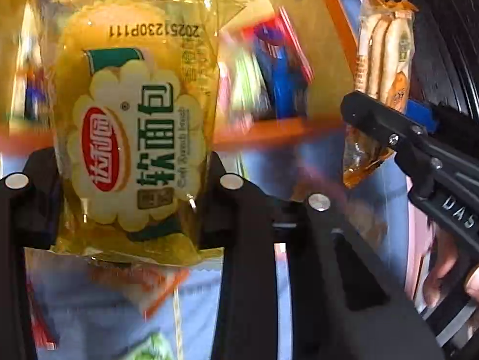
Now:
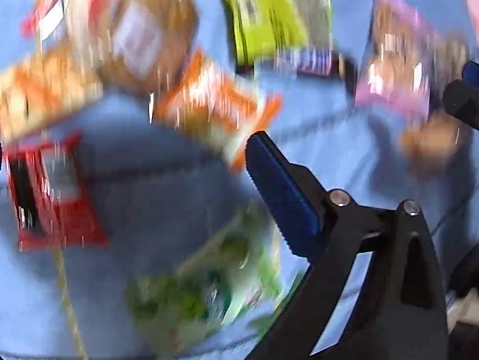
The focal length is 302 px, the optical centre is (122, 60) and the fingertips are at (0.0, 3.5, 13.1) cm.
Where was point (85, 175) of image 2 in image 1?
[39, 304]
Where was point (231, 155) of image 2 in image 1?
[144, 307]
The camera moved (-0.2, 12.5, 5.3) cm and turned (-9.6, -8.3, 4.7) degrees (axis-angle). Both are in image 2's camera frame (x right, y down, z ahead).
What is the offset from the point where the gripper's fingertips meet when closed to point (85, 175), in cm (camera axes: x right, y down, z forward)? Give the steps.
In image 1: (39, 304)
Lens distortion: too large to triangulate
Depth ~ 21.0 cm
Right of the camera ~ -2.7 cm
Down from the camera ~ 8.4 cm
From the fingertips = (right, down, depth) - fingertips = (-2.7, 8.4, 21.0) - (0.0, 3.5, 13.1) = (-2.7, 4.9, 7.9) cm
Would closing now pinch that exact spot? no
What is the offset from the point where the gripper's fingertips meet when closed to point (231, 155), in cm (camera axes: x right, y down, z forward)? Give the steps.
In image 1: (144, 307)
Lens distortion: too large to triangulate
Depth ~ 18.3 cm
Right of the camera ~ 7.2 cm
Down from the camera ~ 6.2 cm
From the fingertips = (right, down, depth) - fingertips = (7.2, 6.2, 18.3) - (0.0, 3.5, 13.1) = (7.2, 2.7, 5.2) cm
Would closing now pinch that exact spot? no
